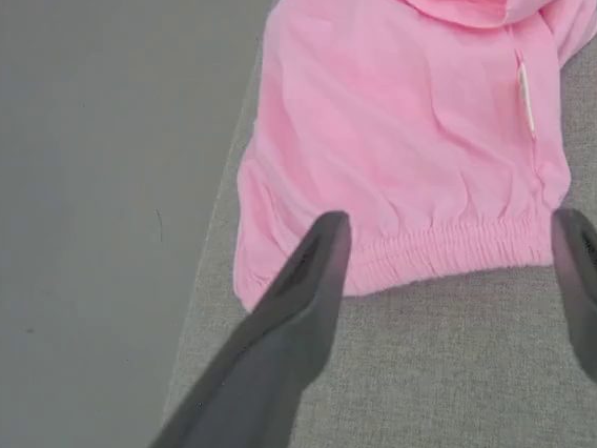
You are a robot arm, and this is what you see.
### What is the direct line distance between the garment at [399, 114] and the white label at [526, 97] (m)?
0.049 metres

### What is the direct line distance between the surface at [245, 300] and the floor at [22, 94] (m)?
1.002 metres

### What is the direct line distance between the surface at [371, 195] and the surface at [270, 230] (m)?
0.057 metres

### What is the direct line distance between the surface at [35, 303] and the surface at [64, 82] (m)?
0.406 metres

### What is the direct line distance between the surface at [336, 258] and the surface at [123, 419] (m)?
0.744 metres

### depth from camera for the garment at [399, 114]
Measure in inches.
7.6 inches

